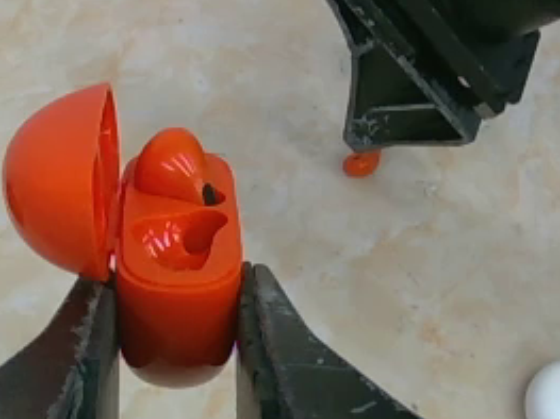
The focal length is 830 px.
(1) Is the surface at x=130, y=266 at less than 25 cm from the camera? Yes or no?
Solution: Yes
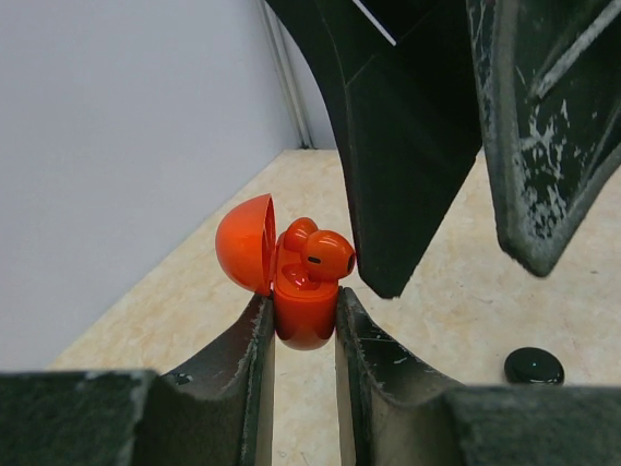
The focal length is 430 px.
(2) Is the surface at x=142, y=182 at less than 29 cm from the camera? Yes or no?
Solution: No
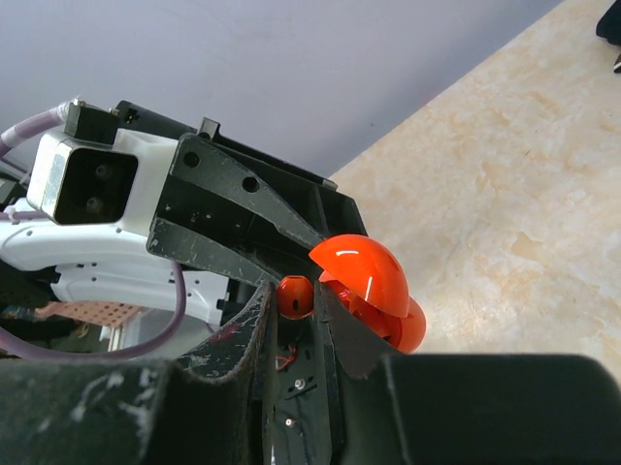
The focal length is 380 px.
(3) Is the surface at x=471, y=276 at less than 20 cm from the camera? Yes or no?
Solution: No
